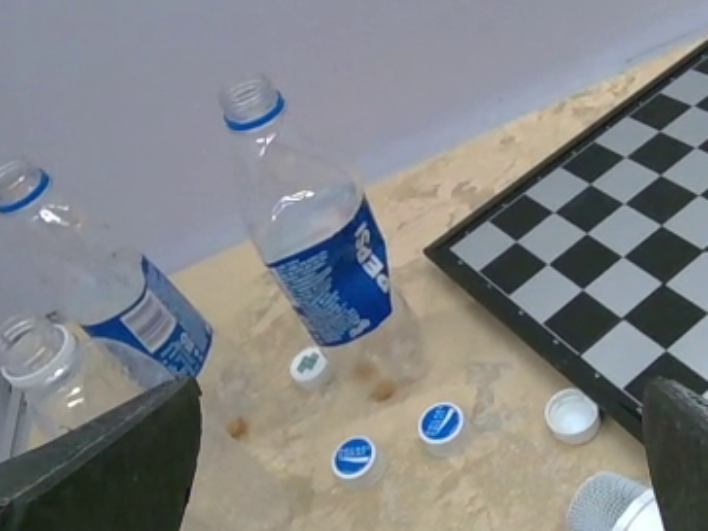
Operator: Suppose you tipped the photo onto its side so its top edge faced right. Which of the bottle at (314, 228) or the white cap at (572, 417) would sit nearer the right edge?
(1) the white cap (2) the bottle
Robot: 2
Operator: If a laser pointer's dot moved from the bottle at (314, 228) to the white cap at (572, 417) on a screen displaying this picture, would it travel left or right?
(1) right (2) left
Robot: 1
Operator: In image pixels, stepping by dx = x of the bottle at (314, 228) minus x of the white cap at (572, 417) moves you which way, left or right?
(1) left (2) right
Robot: 1
Operator: If you crop this photo a little at a time from the bottom edge, which of the white cap at (572, 417) or the bottle at (314, 228) gets cut off first?
(1) the white cap (2) the bottle
Robot: 1
